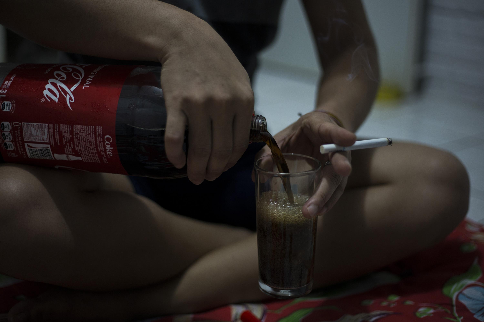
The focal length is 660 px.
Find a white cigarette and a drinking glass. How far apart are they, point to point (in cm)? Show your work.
White cigarette: at (356, 145), depth ≈ 65.9 cm
Drinking glass: at (286, 226), depth ≈ 67.5 cm
Gap in the image plane ≈ 10.8 cm
Depth gap = 67.5 - 65.9 = 1.6 cm
Distance = √(gap in the image plane² + depth gap²) = √(10.8² + 1.6²) = 10.9 cm
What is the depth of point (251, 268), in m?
0.81
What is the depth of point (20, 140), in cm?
70.1
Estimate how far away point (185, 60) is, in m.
0.66
